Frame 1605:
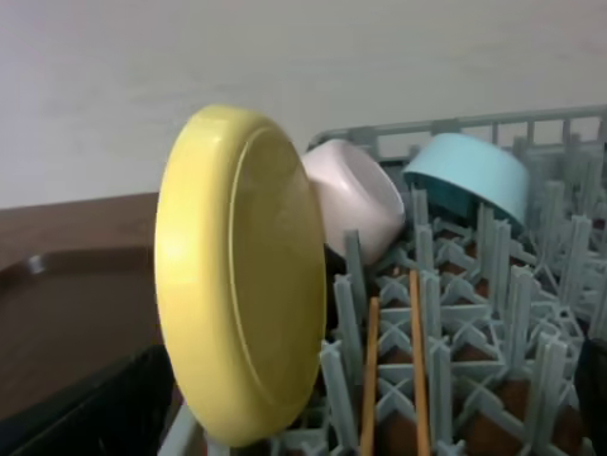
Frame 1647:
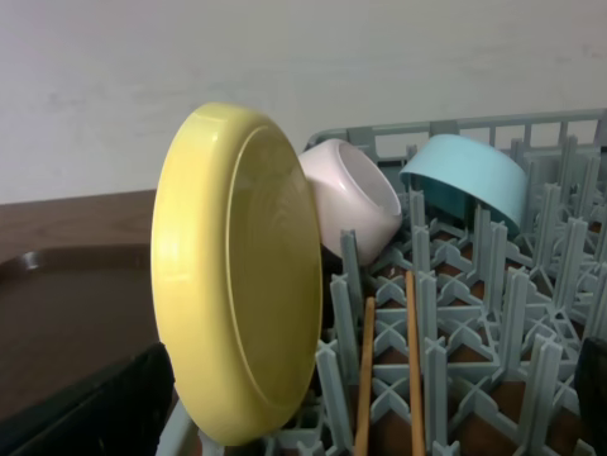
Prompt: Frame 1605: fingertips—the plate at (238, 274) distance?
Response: 3.6 inches

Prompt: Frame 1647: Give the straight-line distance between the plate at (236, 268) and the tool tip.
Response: 3.7 inches

